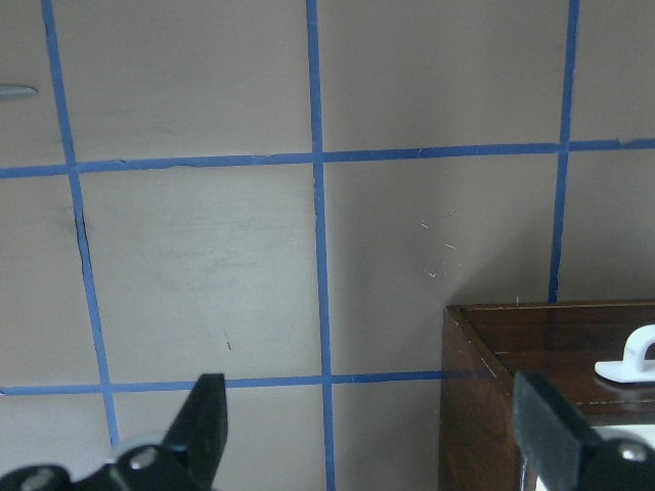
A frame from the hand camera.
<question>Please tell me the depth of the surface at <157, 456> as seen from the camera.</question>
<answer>102 mm</answer>
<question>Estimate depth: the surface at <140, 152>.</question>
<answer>468 mm</answer>
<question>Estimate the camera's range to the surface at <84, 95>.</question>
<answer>459 mm</answer>
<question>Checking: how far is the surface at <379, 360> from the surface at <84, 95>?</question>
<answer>399 mm</answer>
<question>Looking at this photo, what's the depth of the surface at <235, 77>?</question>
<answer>458 mm</answer>
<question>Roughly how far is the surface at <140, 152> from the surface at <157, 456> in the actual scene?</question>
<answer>419 mm</answer>
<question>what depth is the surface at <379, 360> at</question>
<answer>505 mm</answer>
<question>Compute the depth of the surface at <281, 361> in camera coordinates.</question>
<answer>505 mm</answer>
